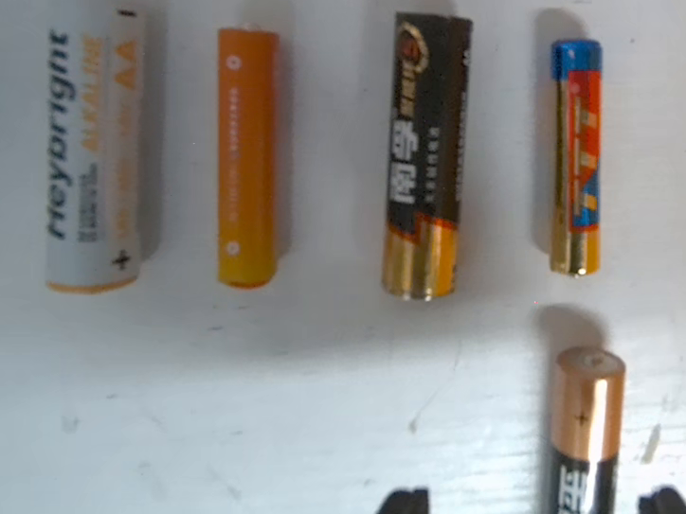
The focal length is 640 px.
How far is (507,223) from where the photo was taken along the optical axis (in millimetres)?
125

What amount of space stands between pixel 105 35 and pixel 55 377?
64mm

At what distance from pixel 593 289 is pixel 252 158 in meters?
0.070

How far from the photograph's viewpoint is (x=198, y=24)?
0.127 m

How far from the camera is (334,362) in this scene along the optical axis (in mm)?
138

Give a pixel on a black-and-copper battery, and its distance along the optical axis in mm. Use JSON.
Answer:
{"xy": [581, 481], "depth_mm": 122}

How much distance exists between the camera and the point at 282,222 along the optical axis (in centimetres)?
13.3

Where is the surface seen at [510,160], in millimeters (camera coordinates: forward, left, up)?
(122, -32, 18)

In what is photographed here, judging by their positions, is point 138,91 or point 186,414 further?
point 186,414

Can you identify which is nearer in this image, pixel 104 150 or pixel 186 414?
pixel 104 150

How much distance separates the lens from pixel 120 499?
152mm

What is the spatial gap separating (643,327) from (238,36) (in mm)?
94

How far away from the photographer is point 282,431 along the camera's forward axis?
5.63 inches

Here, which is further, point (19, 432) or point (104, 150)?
point (19, 432)

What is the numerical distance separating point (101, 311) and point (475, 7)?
0.294 ft

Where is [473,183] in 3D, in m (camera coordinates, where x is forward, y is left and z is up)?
(0.124, -0.025, 0.013)

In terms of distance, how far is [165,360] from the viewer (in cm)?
14.3

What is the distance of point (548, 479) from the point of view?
0.137 meters
